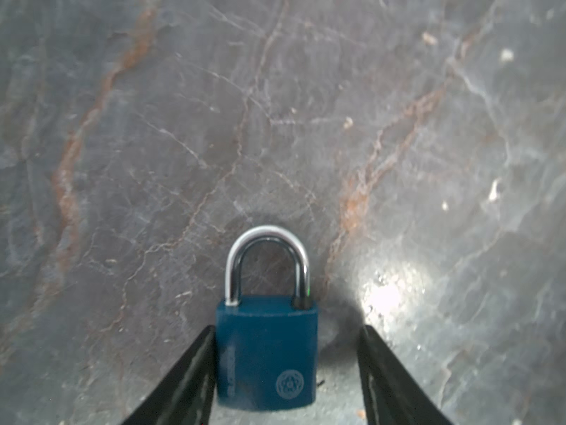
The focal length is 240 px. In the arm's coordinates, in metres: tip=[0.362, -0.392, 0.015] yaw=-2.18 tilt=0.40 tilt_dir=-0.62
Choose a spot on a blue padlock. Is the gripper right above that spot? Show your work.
Blue padlock: pixel (265, 353)
Where the gripper would land: (284, 342)
Offset right in the image ~ -0.007 m
Offset up in the image ~ 0.003 m
Image right, in the arm's axes = (cos(yaw), sin(yaw)) = (cos(-2.18), sin(-2.18)) = (-0.572, -0.820)
Image up, in the arm's axes = (-sin(yaw), cos(yaw)) = (0.820, -0.572)
Move = offset right * image right + offset up * image up = -0.007 * (-0.572, -0.820) + 0.003 * (0.820, -0.572) = (0.006, 0.004) m
Goal = tip + move = (0.362, -0.392) + (0.006, 0.004) = (0.368, -0.388) m
Distance to move = sqrt(0.006**2 + 0.004**2) = 0.007 m
Lined up (within 0.02 m)? 0.007 < 0.02, so yes
